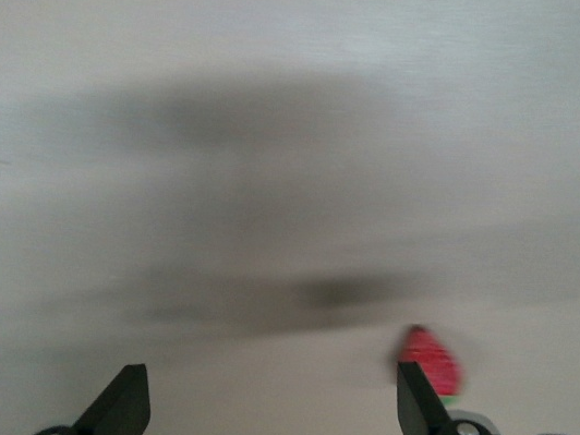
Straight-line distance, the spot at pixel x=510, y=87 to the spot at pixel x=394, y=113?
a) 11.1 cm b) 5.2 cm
b
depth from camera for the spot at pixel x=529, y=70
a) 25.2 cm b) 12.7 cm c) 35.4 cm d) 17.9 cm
d
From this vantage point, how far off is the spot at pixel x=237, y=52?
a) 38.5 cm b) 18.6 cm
b
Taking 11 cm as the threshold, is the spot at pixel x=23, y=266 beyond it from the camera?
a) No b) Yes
b
